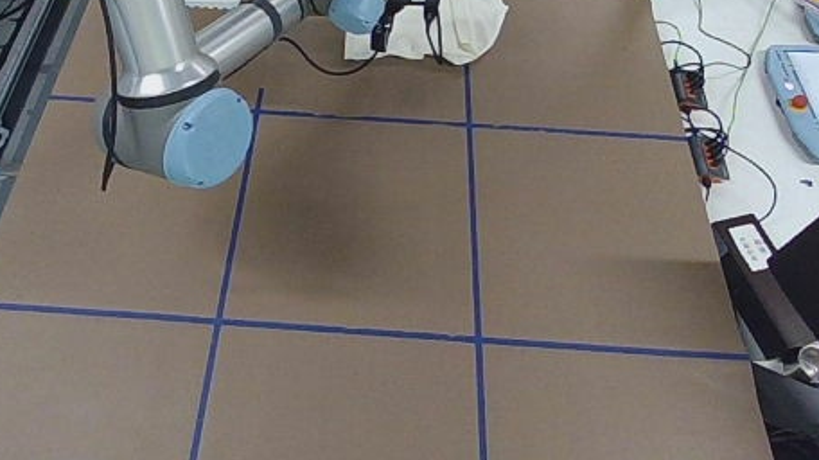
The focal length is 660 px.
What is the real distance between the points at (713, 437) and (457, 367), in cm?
36.2
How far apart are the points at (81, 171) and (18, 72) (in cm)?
133.2
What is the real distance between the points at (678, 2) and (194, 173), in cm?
131.1
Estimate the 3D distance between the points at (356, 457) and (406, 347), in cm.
16.8
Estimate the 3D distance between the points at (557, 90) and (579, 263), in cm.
36.2
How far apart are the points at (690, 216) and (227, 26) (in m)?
0.829
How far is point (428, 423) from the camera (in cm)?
93.6
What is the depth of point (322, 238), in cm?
110.1
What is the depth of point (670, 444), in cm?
91.9
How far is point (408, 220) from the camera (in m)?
1.118
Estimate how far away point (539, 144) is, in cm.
121.0
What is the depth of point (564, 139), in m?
1.219
